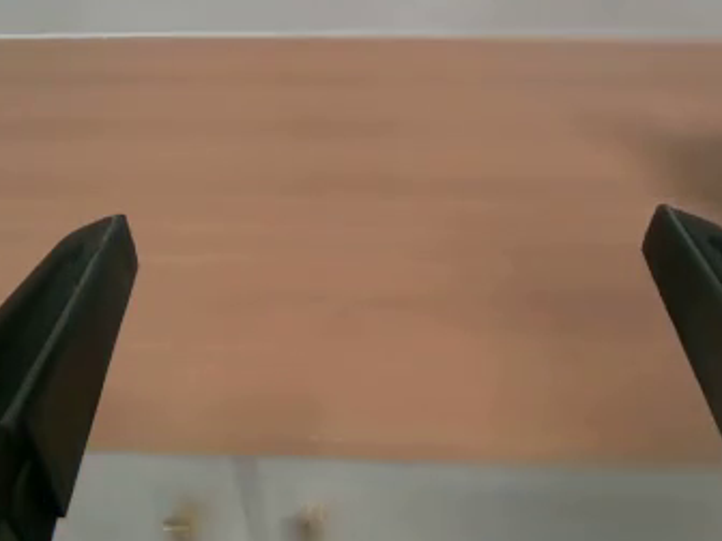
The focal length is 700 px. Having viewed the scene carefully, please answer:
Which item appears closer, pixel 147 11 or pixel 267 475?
pixel 267 475

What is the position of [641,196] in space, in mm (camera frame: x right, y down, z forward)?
(221, -59, 555)

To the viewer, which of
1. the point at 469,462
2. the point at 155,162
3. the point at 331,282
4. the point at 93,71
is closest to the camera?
the point at 469,462

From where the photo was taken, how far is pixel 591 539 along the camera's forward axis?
0.441 meters

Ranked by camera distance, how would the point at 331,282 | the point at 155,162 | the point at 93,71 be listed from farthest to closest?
1. the point at 93,71
2. the point at 155,162
3. the point at 331,282

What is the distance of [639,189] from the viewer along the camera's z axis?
1.856 feet

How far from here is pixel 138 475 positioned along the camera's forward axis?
0.382 meters

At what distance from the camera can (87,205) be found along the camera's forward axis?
54.2cm

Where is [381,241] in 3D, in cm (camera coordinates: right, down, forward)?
(1.4, -2.1, 50.8)

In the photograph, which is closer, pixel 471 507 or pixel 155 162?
pixel 471 507

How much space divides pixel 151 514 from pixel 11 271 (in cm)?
19.7

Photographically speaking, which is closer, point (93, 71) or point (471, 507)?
point (471, 507)

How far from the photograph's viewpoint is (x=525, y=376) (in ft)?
1.341

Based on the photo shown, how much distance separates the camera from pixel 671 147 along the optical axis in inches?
24.40

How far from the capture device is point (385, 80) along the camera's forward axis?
2.374ft

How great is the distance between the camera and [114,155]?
1.978 ft

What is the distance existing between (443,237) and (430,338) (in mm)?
104

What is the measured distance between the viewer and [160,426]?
0.379 meters

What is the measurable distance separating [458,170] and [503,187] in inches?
1.67

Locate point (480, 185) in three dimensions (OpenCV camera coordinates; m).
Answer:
(0.096, -0.069, 0.566)

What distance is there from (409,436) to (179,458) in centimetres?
12.3

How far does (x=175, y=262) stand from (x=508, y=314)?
23.0cm

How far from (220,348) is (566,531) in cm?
24.1
